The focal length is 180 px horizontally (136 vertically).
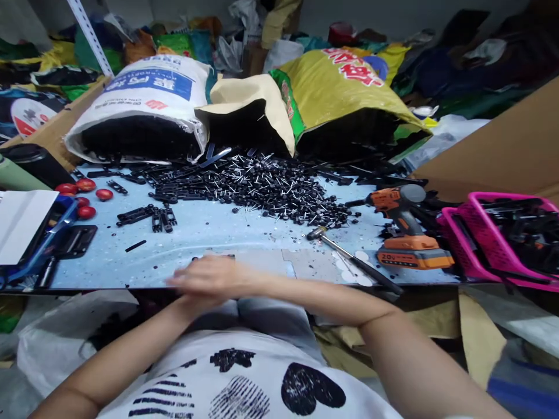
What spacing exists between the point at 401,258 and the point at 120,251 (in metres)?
0.671

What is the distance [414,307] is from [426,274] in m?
0.266

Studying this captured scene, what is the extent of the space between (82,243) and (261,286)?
1.529ft

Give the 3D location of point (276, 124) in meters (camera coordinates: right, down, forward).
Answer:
(-0.016, -0.345, 0.581)

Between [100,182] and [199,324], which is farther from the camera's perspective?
[100,182]

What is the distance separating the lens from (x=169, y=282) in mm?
218

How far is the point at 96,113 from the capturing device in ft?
1.376

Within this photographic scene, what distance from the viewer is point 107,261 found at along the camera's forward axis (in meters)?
0.349

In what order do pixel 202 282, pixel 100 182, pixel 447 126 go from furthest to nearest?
pixel 447 126 → pixel 100 182 → pixel 202 282

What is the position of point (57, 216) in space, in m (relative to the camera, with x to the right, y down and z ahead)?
(-0.536, 0.023, 0.333)

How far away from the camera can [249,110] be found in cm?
68.4

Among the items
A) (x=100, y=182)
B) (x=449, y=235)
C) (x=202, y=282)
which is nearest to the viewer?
(x=202, y=282)

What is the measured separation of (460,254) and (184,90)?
43.94 inches

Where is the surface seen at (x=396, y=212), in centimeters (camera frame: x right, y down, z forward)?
(27.0, 1.1, 53.3)

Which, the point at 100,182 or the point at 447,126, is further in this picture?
the point at 447,126

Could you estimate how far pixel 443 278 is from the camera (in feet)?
1.937

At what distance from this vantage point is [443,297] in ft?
2.423

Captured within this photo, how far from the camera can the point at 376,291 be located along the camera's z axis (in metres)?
0.870

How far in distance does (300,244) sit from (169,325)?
1.220 ft

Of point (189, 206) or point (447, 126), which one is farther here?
point (447, 126)

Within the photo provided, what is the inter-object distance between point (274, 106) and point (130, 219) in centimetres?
60.4

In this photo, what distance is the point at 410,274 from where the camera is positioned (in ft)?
1.868

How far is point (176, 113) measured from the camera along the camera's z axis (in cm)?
48.1
